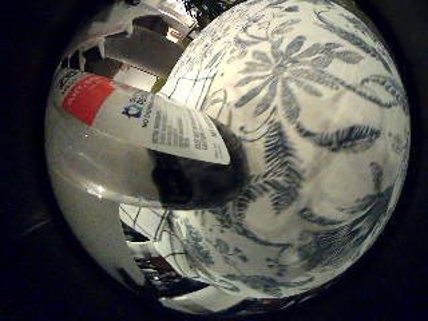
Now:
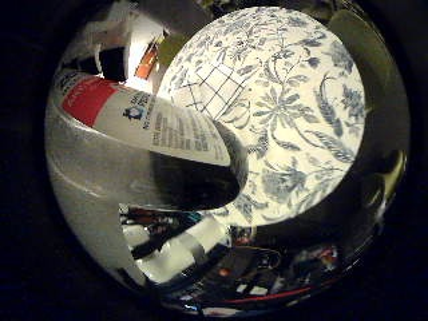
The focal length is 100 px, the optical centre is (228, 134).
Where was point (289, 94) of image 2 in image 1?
[286, 42]
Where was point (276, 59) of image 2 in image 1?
[246, 29]
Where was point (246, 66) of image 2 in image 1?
[213, 56]
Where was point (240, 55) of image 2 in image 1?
[206, 53]
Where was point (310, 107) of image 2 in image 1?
[333, 42]
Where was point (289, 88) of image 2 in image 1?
[281, 37]
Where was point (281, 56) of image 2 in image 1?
[251, 24]
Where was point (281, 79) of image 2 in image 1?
[262, 37]
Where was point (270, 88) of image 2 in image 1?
[252, 53]
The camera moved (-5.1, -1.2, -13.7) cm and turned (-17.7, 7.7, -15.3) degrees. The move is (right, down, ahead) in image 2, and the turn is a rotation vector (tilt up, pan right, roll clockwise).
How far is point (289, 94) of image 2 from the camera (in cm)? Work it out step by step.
In image 1: (286, 42)
Lens distortion: too large to triangulate
Estimated depth ≈ 18.6 cm
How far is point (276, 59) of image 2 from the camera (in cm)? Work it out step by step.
In image 1: (246, 29)
Lens distortion: too large to triangulate
Estimated depth ≈ 20.4 cm
